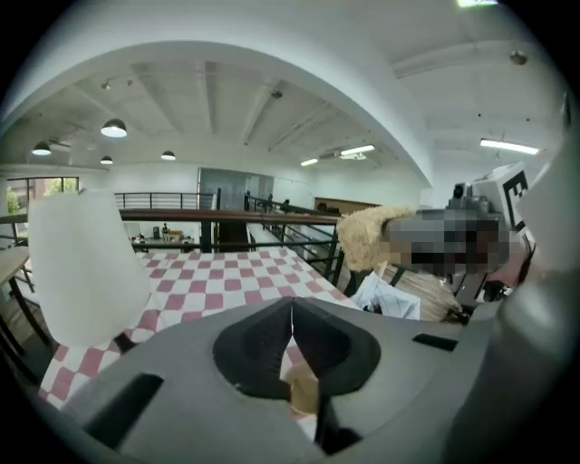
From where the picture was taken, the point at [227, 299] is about 17.1in away.
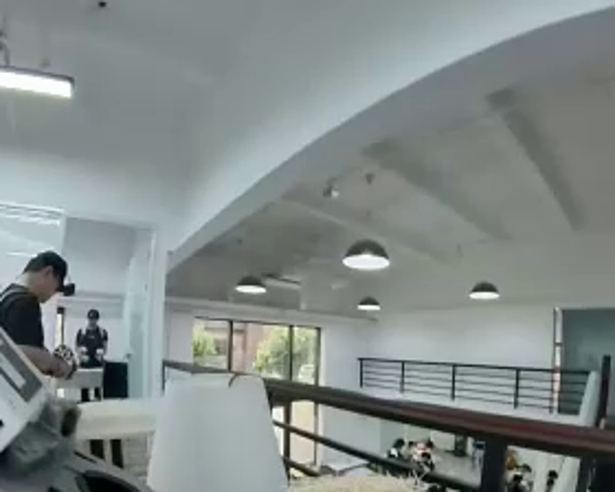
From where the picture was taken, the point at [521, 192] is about 172.2in away.
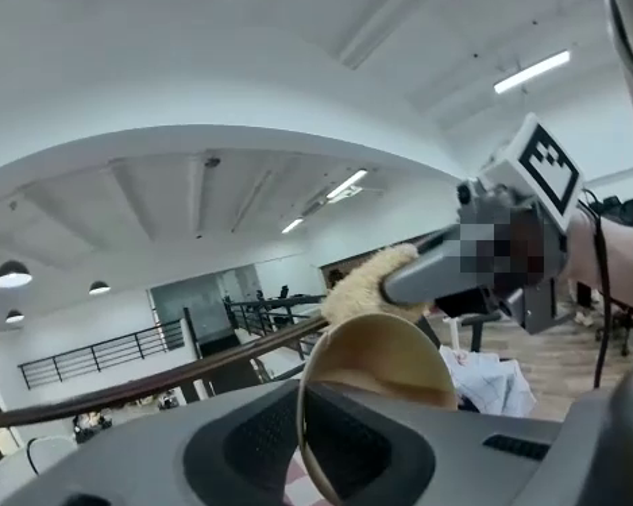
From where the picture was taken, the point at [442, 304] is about 6.5in away.
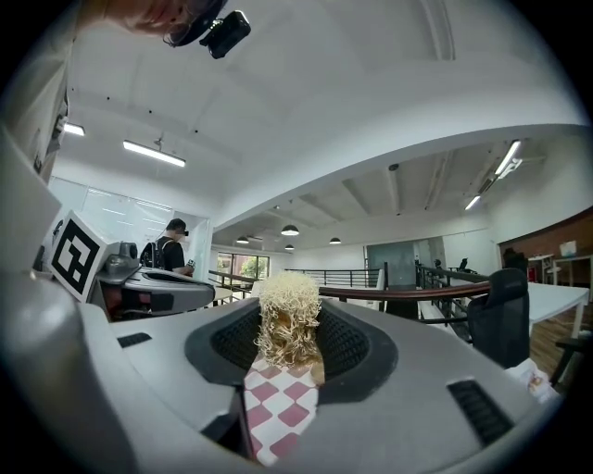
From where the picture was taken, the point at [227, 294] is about 69.6in away.
